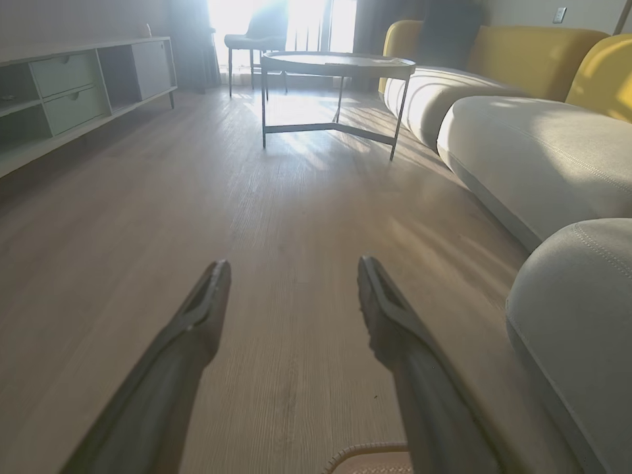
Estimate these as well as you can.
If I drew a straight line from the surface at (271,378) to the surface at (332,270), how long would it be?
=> 38.5 cm
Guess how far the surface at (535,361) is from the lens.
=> 60.9 cm
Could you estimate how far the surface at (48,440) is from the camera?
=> 52.9 cm
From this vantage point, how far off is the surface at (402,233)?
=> 115.2 cm
